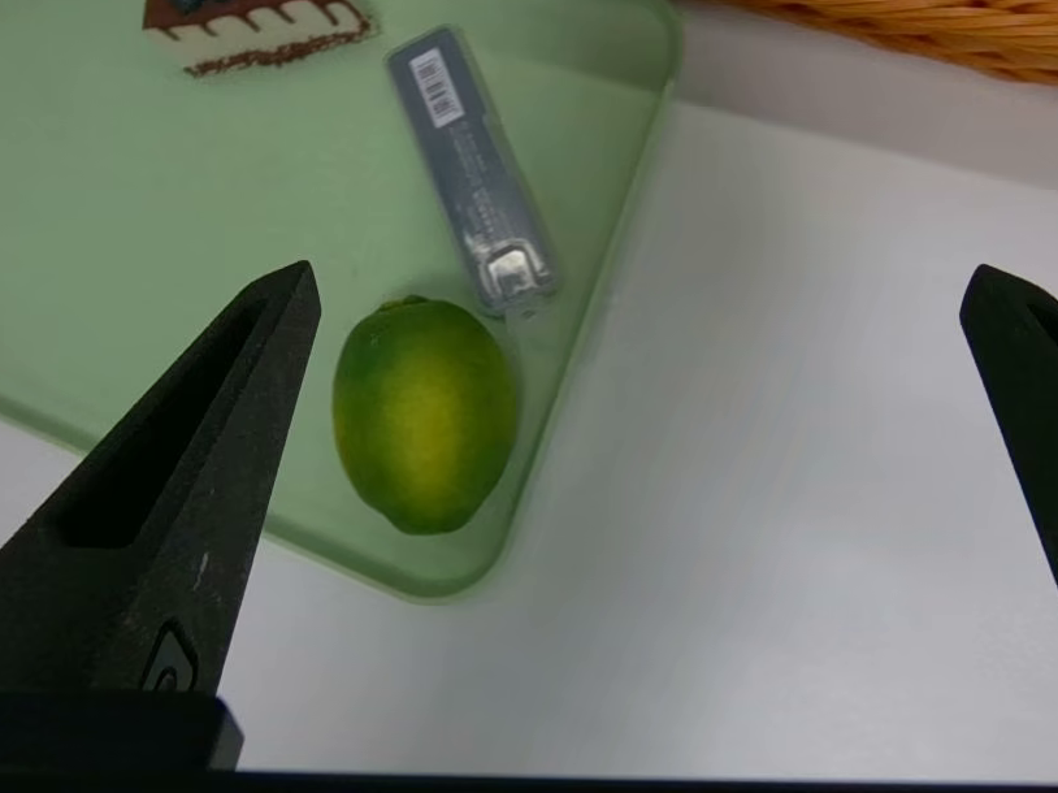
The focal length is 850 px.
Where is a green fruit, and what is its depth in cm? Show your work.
Location: (421, 381)
Edges: (425, 299), (425, 533)
Size in the image = 533 − 299 = 234 px
True size ≈ 8.2 cm
Distance = focal length × true size ÷ size in the image = 850 × 8.2 ÷ 234 = 29.8 cm
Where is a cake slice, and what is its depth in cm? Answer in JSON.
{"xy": [248, 8], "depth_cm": 34.8}
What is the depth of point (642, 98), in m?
0.351
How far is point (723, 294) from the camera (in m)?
0.332
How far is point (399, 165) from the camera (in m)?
0.369
